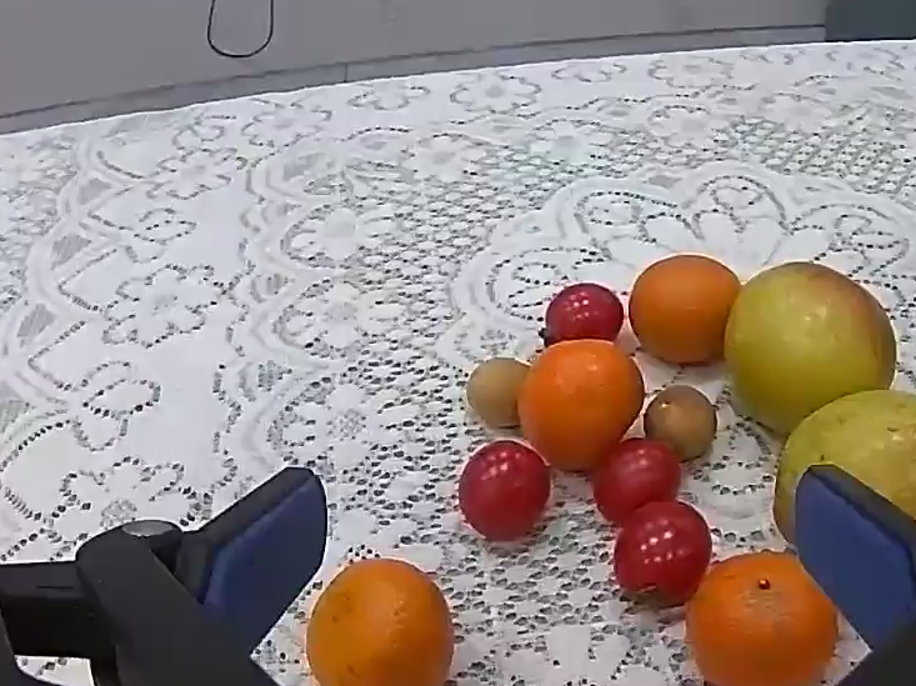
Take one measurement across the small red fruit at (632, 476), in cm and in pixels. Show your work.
True size ≈ 3.1 cm
Opposite edges: (593, 496), (677, 454)
Size in pixels = √((677 - 593)² + (496 - 454)²) = 94 px
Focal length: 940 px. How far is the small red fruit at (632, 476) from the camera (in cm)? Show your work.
Distance from the camera = focal length × true size / size in pixels = 940 × 3.1 / 94 = 31.0 cm
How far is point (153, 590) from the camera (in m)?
0.083
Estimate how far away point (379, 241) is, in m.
0.472
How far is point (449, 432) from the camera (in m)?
0.354
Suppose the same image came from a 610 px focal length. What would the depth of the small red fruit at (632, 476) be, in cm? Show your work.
Distance from the camera = focal length × true size / size in pixels = 610 × 3.1 / 94 = 20.1 cm
